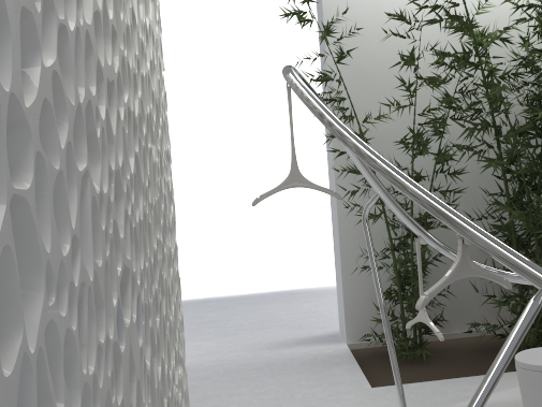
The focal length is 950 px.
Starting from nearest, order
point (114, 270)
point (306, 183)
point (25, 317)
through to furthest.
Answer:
point (25, 317) → point (114, 270) → point (306, 183)

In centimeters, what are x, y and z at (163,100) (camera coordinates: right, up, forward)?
(-60, 59, 546)

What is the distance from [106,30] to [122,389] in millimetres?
1048

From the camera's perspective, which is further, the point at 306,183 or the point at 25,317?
the point at 306,183

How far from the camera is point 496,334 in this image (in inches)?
282

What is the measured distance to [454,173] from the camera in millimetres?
6917

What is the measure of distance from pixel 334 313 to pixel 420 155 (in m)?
2.41

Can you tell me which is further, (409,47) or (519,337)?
(409,47)

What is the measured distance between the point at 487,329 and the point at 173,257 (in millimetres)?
2976

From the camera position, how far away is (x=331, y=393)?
6397 mm

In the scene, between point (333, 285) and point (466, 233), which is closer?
point (466, 233)

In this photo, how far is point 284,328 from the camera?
851cm

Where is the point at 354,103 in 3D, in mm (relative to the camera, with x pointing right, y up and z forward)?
(669, 797, 7554)

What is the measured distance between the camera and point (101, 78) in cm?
265

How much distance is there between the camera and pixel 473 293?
25.4 ft

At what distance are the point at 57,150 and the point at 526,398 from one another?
127 inches

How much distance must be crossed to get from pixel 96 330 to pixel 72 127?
470mm

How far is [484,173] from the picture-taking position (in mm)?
7656

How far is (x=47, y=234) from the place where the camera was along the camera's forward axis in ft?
5.65

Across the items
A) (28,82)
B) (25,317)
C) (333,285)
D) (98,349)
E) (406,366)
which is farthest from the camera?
(333,285)

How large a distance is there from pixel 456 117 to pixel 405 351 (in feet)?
6.33

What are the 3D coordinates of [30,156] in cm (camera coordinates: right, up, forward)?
(-39, 8, 160)

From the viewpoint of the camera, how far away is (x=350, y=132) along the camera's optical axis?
359cm
